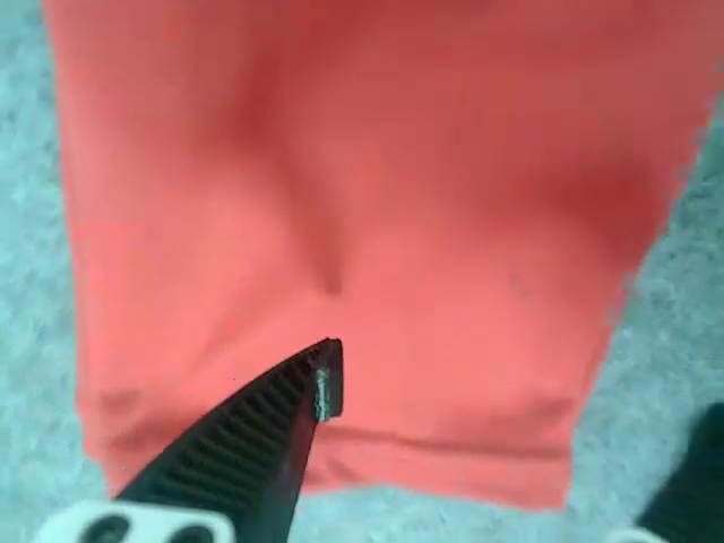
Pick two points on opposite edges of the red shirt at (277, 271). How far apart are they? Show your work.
Actual size ≈ 17.1 cm
Opposite edges: (75, 271), (635, 271)
Size in pixels = 635 − 75 = 560 px
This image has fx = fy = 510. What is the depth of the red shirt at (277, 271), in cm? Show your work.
Distance = focal length × actual size / size in pixels = 510 × 17.1 / 560 = 15.6 cm
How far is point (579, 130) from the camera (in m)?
0.137
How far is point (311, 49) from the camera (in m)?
0.129
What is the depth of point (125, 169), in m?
0.143
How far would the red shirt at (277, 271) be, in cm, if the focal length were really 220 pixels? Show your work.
Distance = focal length × actual size / size in pixels = 220 × 17.1 / 560 = 6.7 cm
